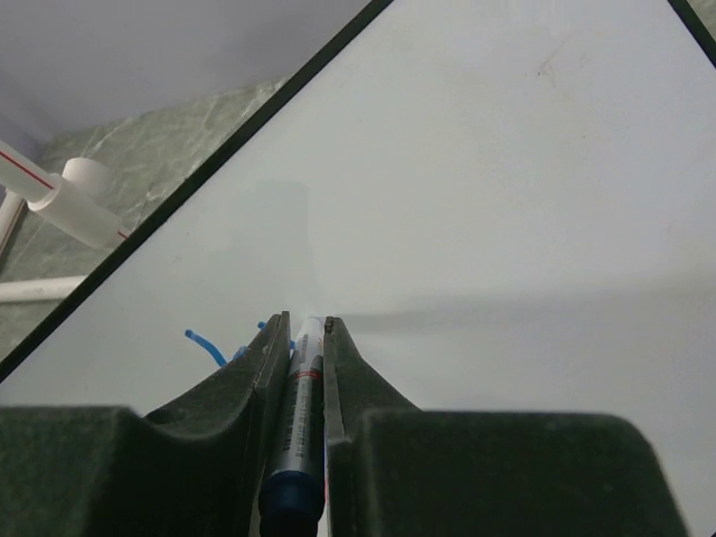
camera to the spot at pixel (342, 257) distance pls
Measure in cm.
Estimated at 19.6 centimeters.
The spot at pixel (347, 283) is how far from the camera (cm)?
Estimated at 19.7 centimeters.
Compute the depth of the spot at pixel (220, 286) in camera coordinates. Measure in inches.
It's 7.4 inches away.
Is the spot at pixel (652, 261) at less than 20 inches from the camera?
yep
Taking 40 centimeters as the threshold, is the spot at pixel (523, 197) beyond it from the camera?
nope
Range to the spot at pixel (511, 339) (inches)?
Roughly 8.4 inches.
